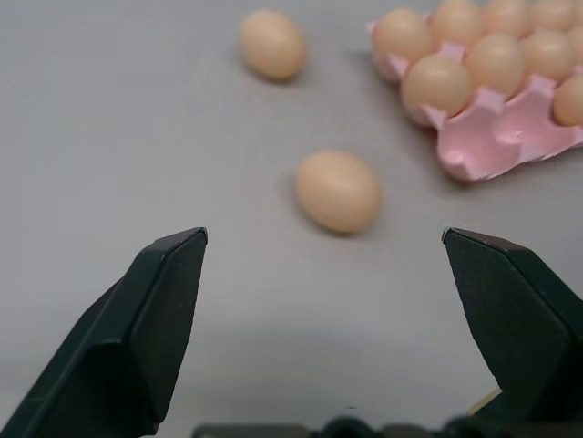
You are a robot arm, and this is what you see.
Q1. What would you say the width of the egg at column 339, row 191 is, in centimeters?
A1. Somewhere near 4.3 cm.

